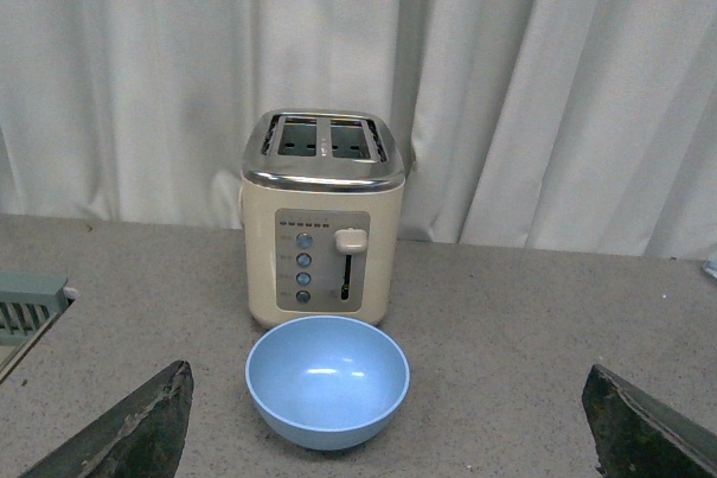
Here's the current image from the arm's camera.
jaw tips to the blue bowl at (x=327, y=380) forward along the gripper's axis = 26.9 cm
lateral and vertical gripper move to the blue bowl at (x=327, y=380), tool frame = 2.1 cm left and 23.1 cm down
